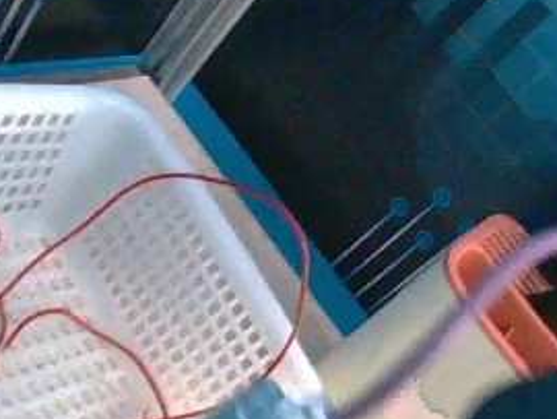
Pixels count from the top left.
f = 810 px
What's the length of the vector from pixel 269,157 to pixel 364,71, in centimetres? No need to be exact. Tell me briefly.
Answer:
Around 13 centimetres, point to point.
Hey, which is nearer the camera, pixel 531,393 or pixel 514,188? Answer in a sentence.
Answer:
Pixel 531,393 is closer to the camera.
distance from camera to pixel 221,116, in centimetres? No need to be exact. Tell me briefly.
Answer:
Maybe 80 centimetres.
